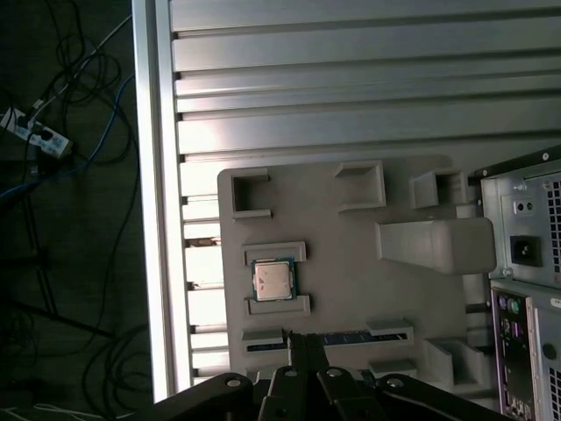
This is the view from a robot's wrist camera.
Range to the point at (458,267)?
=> Looking through the camera, the point at (458,267) is about 17.7 centimetres away.
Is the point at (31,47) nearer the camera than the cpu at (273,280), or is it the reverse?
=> Of the point at (31,47) and the cpu at (273,280), the one in front from the camera's view is the cpu at (273,280).
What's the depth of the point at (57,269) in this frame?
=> Seen from the camera, the point at (57,269) lies at a depth of 113.9 centimetres.
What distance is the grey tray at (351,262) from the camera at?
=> Seen from the camera, the grey tray at (351,262) lies at a depth of 31.4 centimetres.
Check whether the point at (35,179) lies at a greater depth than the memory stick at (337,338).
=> Yes
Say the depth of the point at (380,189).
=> The depth at the point at (380,189) is 27.8 centimetres.
